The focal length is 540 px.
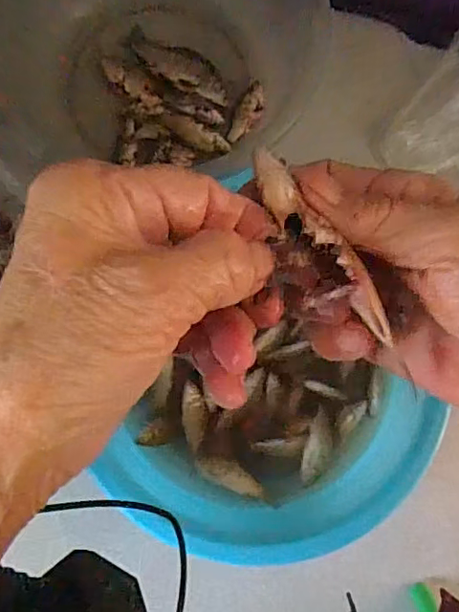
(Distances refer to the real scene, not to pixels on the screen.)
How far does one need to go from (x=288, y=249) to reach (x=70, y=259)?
0.257 ft

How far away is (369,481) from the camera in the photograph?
1.801 feet

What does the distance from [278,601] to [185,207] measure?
0.617m

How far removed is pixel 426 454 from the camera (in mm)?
525

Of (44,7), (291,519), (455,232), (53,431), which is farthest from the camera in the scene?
(44,7)

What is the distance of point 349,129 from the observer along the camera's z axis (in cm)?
71.3

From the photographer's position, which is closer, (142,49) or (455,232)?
(455,232)

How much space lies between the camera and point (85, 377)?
0.474 ft

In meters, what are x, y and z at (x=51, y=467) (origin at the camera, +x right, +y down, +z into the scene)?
(-0.052, 0.047, 0.157)

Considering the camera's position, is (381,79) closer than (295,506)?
No

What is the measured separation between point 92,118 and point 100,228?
66.6cm

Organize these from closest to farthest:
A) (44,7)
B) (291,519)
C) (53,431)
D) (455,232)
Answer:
(53,431) < (455,232) < (291,519) < (44,7)

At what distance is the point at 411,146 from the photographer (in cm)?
70.7

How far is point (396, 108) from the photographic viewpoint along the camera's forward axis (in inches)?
27.78

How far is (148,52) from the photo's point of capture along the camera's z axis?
0.702 meters

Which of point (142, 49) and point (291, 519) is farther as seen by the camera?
point (142, 49)

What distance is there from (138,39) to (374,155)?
0.338 m

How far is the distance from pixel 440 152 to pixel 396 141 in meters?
0.058

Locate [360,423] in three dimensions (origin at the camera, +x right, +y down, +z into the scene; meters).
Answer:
(0.150, 0.133, 0.615)

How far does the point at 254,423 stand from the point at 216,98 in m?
0.409

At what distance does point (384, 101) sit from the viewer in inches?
27.86

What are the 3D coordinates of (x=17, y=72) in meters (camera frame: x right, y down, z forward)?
(-0.263, -0.290, 0.683)

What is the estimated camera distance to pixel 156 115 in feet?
2.270
